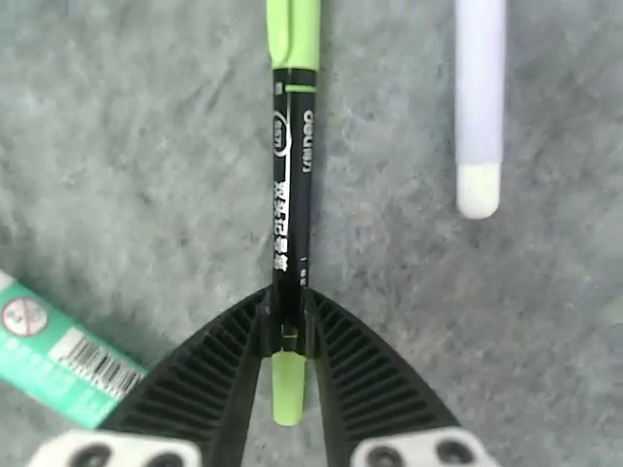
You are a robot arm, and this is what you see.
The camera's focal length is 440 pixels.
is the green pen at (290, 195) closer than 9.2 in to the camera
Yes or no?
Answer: Yes
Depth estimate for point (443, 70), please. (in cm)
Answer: It's 11.5 cm away.
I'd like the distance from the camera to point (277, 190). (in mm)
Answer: 112 mm from the camera.
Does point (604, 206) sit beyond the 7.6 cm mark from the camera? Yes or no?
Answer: Yes
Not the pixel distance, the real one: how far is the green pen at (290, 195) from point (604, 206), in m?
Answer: They're about 0.093 m apart.
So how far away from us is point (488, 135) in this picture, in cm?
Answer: It's about 11.6 cm away.
